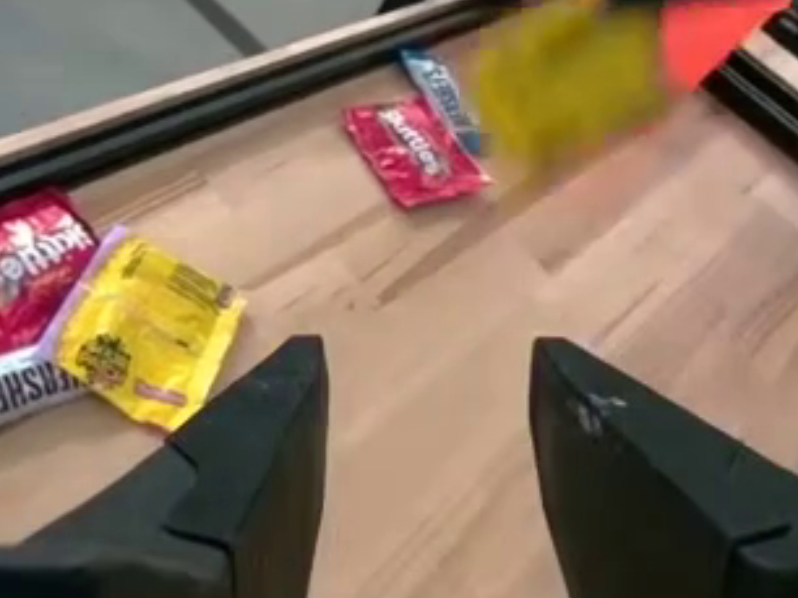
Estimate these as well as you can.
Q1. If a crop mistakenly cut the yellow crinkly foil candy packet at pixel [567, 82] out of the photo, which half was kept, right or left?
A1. left

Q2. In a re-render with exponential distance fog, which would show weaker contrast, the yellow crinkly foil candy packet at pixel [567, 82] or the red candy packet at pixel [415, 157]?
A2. the red candy packet

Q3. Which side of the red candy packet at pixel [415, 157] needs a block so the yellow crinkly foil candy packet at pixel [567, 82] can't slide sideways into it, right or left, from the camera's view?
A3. right

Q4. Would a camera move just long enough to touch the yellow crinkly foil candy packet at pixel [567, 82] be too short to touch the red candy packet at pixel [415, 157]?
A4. yes

